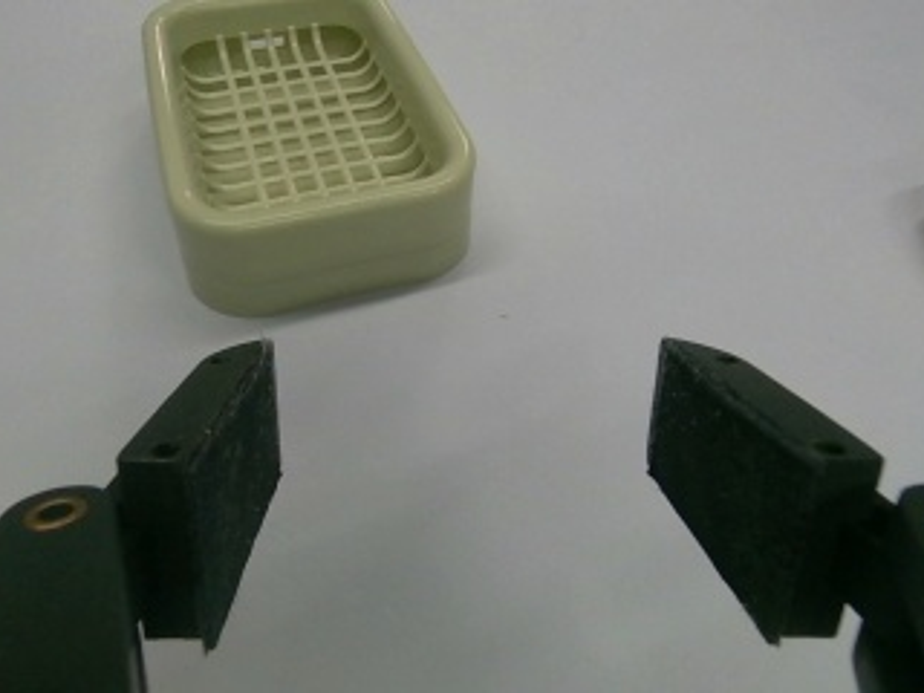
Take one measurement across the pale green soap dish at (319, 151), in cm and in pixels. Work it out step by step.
Real size ≈ 8.4 cm
Opposite edges: (162, 167), (455, 116)
Size in pixels = √((455 − 162)² + (167 − 116)²) = 297 px
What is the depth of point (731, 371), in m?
0.09
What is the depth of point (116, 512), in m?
0.07
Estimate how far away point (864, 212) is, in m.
0.21
